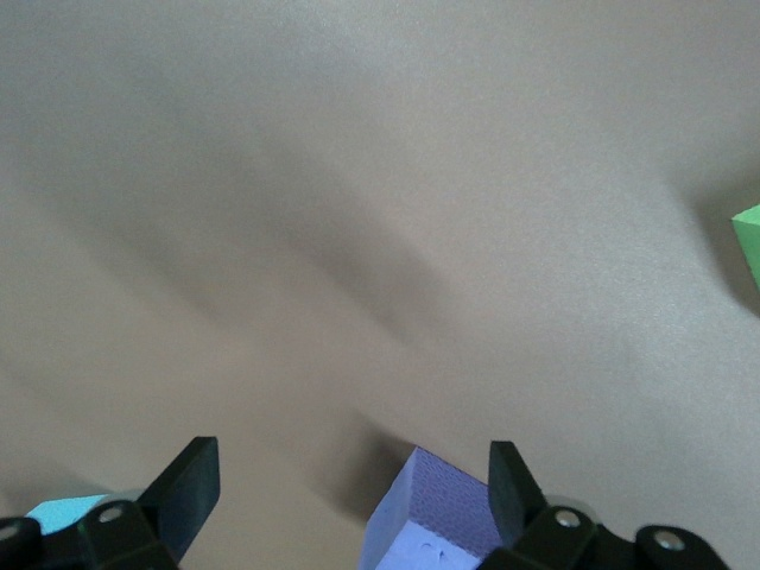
Determine how far the end effector tips are from the purple block at pixel (434, 521).
a. 7.2 cm
b. 3.6 cm
-> a. 7.2 cm
